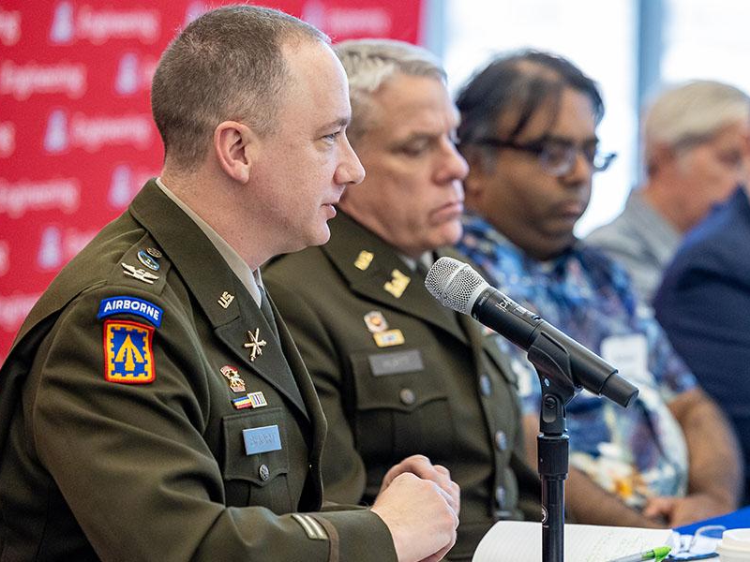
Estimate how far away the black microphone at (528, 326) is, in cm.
321.3
